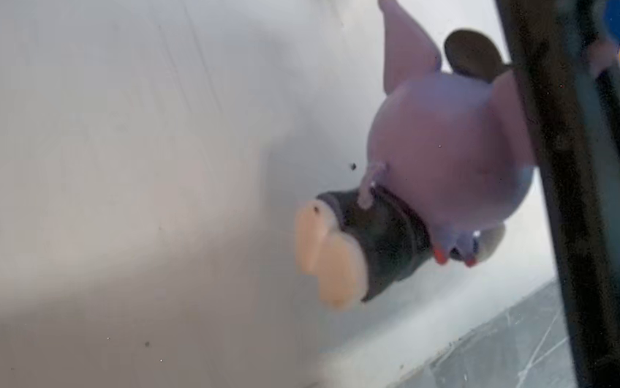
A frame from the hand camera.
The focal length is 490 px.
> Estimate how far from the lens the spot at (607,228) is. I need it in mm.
69 millimeters.
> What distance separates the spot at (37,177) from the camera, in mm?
99 millimeters.
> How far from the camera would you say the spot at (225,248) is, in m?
0.113 meters.
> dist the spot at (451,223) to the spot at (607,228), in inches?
1.5 inches.
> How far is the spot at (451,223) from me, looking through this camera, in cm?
10.5 centimeters.
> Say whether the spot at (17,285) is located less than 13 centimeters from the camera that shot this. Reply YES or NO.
YES.
